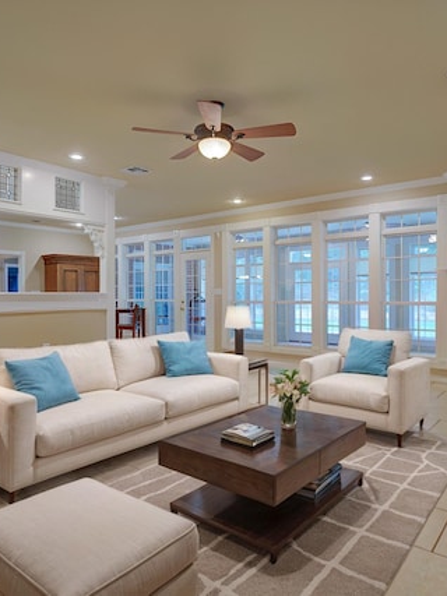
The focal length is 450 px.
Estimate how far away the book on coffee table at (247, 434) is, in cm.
251.0
